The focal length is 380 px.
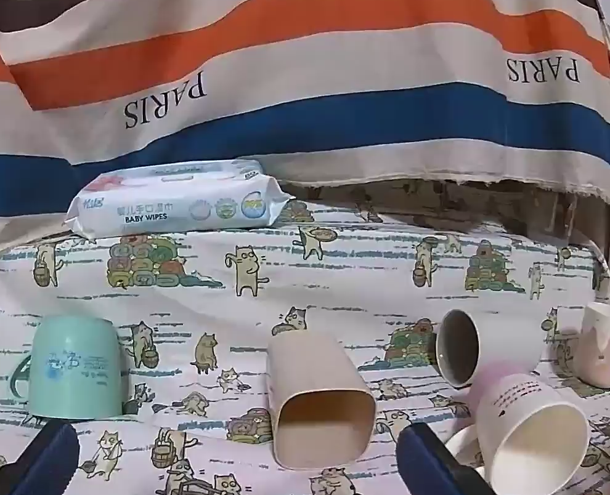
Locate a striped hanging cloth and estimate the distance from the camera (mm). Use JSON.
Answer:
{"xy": [237, 56], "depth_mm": 394}

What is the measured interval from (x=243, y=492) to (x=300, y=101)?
0.387 meters

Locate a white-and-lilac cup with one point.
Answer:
(530, 436)

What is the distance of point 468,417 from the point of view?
306 mm

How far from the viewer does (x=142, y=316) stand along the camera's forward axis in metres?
0.344

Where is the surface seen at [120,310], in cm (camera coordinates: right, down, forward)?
(-17.8, 5.8, 33.3)

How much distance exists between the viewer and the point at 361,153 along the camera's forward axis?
0.435m

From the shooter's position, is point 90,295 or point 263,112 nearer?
point 90,295

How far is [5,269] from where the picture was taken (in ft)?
0.960

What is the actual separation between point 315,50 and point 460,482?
0.429 meters

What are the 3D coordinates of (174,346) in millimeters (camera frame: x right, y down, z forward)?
(-132, 100, 360)

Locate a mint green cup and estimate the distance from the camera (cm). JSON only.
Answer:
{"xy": [74, 368], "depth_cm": 25.3}

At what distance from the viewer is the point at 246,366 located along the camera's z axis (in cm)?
37.3

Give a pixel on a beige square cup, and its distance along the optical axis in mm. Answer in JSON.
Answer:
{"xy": [320, 402], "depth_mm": 295}

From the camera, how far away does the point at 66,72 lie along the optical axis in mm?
322

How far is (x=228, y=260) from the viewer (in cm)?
36.0

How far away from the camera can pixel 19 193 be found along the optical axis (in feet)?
1.006

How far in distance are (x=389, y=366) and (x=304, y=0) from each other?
17.03 inches

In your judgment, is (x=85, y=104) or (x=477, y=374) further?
(x=85, y=104)

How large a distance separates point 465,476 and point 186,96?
0.441 meters

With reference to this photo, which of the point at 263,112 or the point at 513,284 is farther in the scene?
the point at 513,284
